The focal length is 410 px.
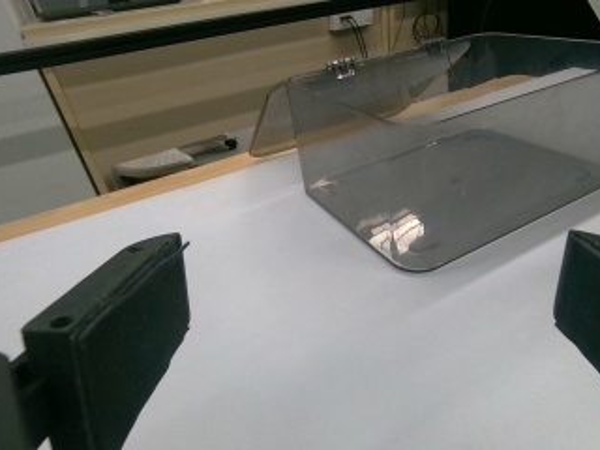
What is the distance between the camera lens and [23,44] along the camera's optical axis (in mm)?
1101

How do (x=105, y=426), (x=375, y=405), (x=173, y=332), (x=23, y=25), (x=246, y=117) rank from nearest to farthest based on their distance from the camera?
1. (x=105, y=426)
2. (x=173, y=332)
3. (x=375, y=405)
4. (x=23, y=25)
5. (x=246, y=117)

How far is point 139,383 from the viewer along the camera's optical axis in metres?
0.075

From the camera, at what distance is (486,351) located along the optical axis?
196mm

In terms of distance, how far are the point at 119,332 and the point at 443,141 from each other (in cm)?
18.3

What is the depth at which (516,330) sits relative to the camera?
20.3cm

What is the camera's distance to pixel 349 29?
1453 millimetres

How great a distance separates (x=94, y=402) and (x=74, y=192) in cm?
142.2

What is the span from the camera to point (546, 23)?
1060 mm

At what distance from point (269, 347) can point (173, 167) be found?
178.4 centimetres

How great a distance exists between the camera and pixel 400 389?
0.612 feet

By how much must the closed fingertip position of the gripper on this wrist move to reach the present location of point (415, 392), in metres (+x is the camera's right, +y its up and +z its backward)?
(0.036, -0.070, -0.071)

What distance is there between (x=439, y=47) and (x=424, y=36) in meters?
1.401

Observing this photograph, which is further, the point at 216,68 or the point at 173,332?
the point at 216,68

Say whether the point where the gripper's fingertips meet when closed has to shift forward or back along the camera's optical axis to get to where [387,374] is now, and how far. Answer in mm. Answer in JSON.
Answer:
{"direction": "forward", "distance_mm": 82}

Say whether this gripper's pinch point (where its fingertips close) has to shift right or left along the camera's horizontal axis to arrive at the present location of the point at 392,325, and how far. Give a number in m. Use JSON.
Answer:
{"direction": "right", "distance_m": 0.033}

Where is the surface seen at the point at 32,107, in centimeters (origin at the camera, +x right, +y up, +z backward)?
(-73.5, 32.4, -117.2)

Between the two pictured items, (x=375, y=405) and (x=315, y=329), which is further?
(x=315, y=329)

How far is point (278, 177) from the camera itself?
0.404 meters

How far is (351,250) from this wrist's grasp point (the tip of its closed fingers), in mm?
174

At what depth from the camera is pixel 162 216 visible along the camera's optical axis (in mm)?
370

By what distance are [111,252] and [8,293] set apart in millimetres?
71

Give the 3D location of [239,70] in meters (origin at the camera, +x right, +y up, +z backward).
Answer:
(-0.203, 0.523, -1.392)

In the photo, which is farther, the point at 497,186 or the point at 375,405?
the point at 497,186

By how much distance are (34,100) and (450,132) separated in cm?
128.8

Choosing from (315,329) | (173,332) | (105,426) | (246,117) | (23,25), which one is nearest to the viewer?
(105,426)

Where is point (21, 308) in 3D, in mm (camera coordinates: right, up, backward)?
(-186, -56, -286)
